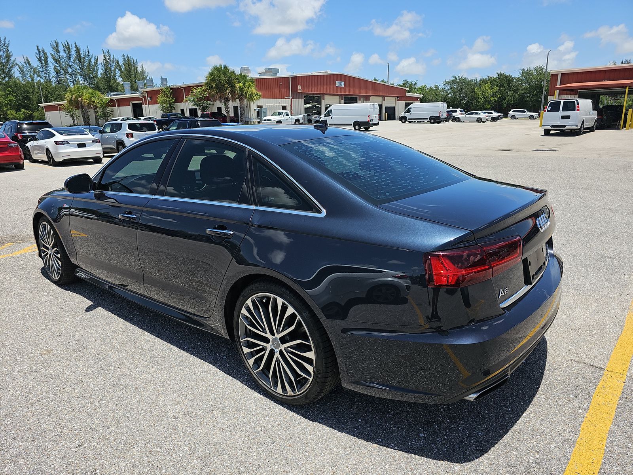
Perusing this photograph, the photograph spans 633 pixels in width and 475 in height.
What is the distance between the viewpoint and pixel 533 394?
2.62 meters

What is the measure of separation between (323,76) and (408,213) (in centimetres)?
5520

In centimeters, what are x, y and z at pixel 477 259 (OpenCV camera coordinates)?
(73, 10, 199)

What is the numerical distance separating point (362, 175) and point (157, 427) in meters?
1.86

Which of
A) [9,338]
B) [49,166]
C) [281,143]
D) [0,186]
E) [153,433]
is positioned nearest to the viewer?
[153,433]

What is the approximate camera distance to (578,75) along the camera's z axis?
42.7 metres

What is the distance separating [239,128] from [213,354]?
167 centimetres

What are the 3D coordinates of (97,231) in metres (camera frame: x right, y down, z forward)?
(-1.84, -0.05, 3.69)

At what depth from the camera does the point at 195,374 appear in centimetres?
295

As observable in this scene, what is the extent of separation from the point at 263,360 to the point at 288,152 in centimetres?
128

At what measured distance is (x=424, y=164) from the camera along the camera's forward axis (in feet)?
10.5

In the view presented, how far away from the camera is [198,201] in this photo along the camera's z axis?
9.67 feet

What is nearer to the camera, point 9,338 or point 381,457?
point 381,457

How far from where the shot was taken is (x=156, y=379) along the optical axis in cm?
290

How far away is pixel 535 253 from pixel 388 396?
44.9 inches

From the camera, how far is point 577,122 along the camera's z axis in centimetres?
2619

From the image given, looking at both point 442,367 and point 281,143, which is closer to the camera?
point 442,367

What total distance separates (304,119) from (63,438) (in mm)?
43672

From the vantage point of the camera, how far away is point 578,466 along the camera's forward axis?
207 cm

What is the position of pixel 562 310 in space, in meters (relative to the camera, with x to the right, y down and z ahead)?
(2.05, 0.61, 3.66)

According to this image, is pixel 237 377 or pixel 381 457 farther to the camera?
pixel 237 377

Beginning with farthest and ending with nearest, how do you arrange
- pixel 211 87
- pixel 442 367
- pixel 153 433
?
pixel 211 87
pixel 153 433
pixel 442 367

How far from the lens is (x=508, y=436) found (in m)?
2.29
